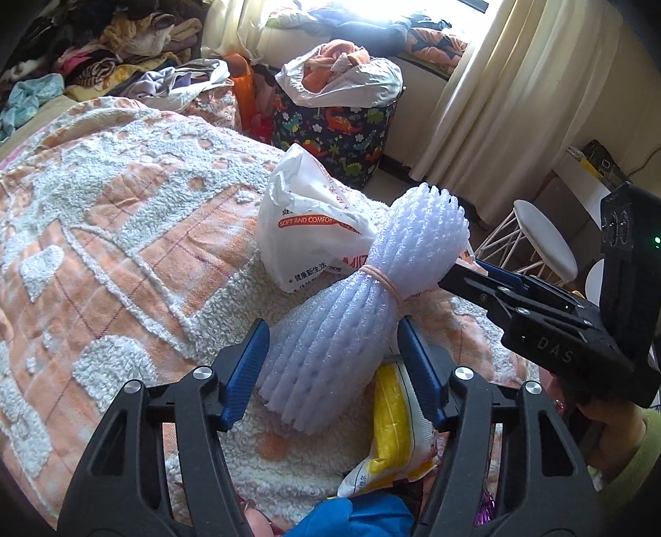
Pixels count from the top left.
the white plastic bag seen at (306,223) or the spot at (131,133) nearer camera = white plastic bag seen at (306,223)
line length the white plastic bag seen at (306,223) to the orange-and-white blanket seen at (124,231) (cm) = 13.9
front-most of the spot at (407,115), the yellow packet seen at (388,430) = yellow packet seen at (388,430)
